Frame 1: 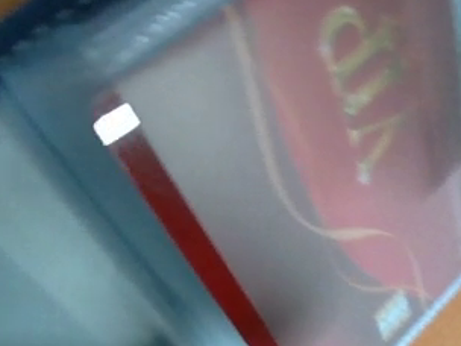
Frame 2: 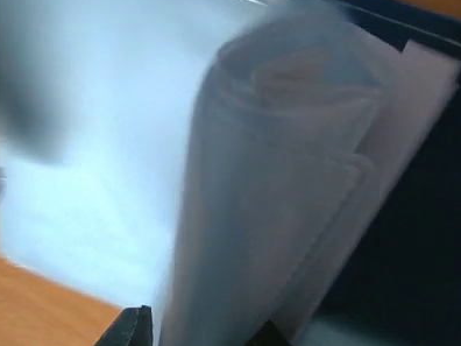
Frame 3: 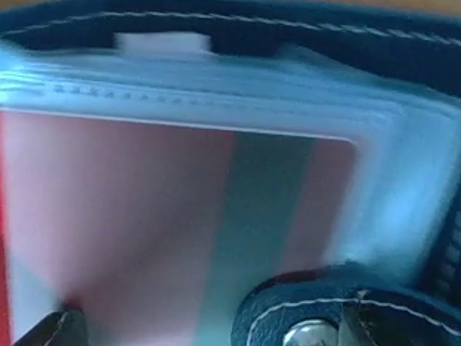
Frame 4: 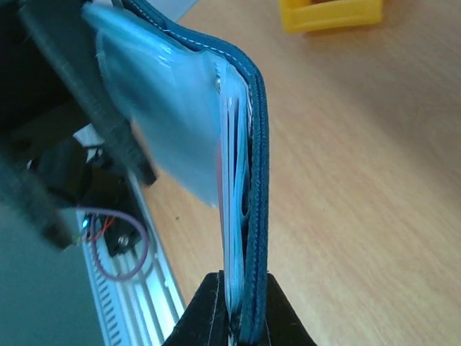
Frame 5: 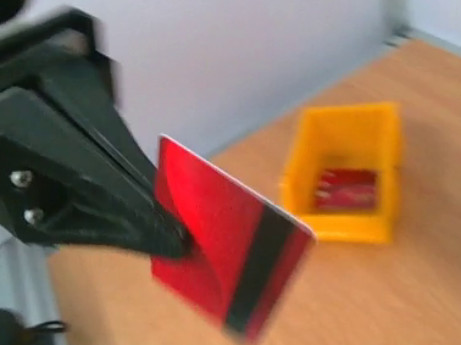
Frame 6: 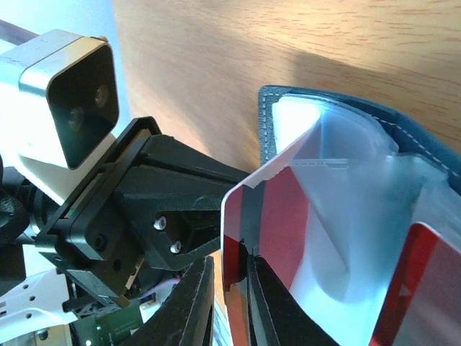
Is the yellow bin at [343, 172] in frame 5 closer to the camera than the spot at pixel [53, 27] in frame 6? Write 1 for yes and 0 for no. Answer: 0
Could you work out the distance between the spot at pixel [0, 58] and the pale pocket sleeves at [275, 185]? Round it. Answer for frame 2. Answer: 0.07 m
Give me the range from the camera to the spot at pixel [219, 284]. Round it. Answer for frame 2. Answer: 0.10 m
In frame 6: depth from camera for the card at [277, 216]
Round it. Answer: 0.10 m
